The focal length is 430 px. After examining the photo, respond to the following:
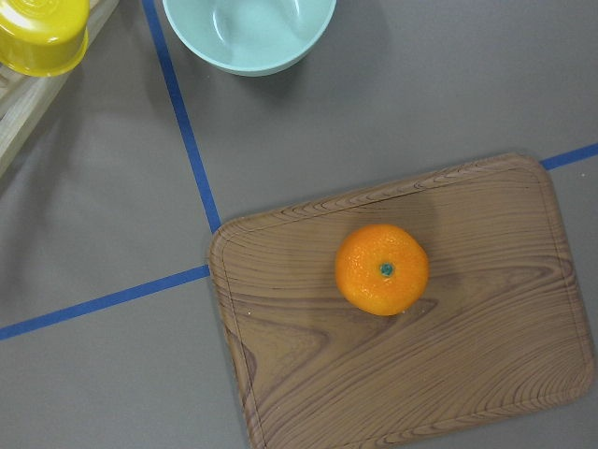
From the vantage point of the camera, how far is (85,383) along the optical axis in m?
0.38

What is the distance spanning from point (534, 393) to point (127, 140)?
1.360 ft

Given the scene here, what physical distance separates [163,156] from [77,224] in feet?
0.32

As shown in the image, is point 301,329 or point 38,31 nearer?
point 38,31

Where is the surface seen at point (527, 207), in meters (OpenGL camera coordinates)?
(0.195, 0.017, -0.372)

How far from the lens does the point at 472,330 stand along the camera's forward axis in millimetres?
367

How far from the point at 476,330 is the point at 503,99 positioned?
0.668 ft

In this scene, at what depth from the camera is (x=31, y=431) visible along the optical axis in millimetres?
376

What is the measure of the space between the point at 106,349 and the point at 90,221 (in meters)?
0.11

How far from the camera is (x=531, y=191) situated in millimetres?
372

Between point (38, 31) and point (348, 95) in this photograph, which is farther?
point (348, 95)

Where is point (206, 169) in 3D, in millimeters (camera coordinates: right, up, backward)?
(-82, 51, -386)

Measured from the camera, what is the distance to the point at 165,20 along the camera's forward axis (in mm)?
389

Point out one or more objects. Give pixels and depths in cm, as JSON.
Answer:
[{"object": "orange", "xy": [381, 269], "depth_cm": 31.7}]

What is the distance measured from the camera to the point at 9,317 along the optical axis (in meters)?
0.38

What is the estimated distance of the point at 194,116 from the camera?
1.274ft

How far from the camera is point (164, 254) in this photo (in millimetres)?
382
